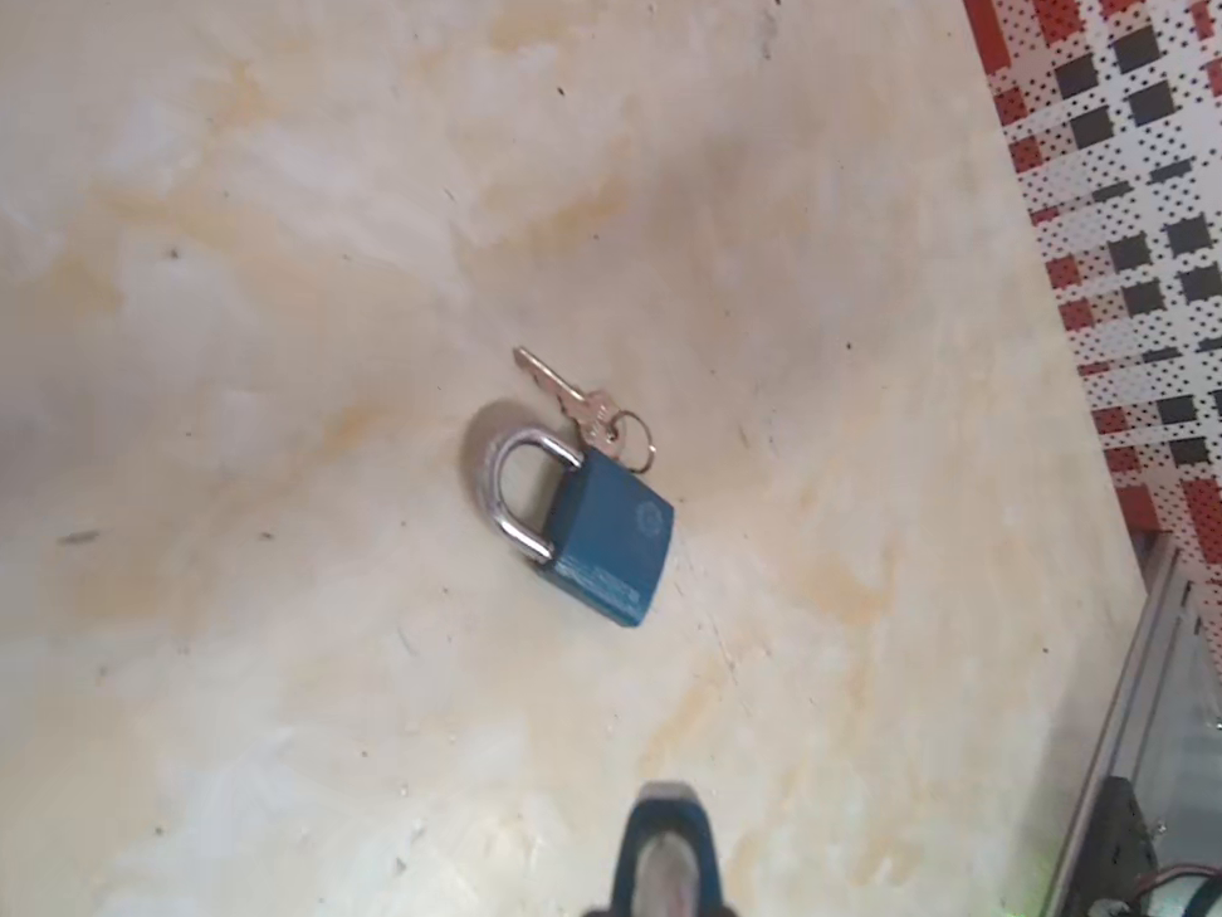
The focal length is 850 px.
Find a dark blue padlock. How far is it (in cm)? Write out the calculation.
Position in the image: (601, 551)
Opposite edges: (487, 459), (661, 570)
Apparent span = sqrt((661 - 487)^2 + (570 - 459)^2) = 206 px
Real span: about 5.7 cm
Depth = focal length * real span / apparent span = 850 * 5.7 / 206 = 23.5 cm
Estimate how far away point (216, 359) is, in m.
0.182
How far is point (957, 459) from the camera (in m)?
0.408
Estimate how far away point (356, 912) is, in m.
0.190
